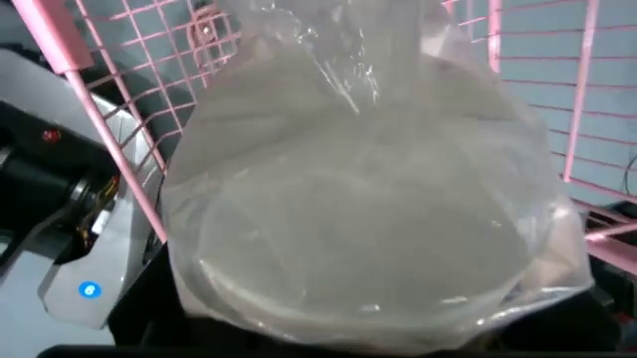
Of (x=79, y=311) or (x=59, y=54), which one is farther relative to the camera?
(x=79, y=311)

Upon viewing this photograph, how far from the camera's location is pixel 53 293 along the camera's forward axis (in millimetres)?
732

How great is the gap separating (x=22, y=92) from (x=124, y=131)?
168mm

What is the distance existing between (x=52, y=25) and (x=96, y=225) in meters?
0.71

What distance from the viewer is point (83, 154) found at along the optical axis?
0.65 metres

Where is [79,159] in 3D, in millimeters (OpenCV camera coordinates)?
(-477, -41, 656)

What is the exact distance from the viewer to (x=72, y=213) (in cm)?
73.6

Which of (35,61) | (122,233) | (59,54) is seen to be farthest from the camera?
(122,233)

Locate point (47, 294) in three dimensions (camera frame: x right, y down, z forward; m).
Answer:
(-0.599, 0.257, 0.729)

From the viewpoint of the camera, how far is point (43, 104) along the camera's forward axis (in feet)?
1.95

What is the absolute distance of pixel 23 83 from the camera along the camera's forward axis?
1.872 feet

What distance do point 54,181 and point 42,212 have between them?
0.247 ft

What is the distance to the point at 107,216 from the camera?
75.0 cm

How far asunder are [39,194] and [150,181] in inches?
9.17

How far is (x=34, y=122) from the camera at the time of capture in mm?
604

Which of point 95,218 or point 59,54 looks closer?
point 59,54

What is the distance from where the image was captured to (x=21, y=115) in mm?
594

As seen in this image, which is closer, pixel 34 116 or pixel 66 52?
pixel 66 52

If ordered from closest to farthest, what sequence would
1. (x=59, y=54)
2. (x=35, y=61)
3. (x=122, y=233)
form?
1. (x=59, y=54)
2. (x=35, y=61)
3. (x=122, y=233)

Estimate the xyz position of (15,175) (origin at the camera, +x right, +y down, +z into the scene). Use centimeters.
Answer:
(-59.8, -0.9, 64.9)

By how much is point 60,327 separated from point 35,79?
0.70 meters

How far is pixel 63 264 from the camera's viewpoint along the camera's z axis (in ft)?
2.36

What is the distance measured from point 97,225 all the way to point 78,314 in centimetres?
21.7
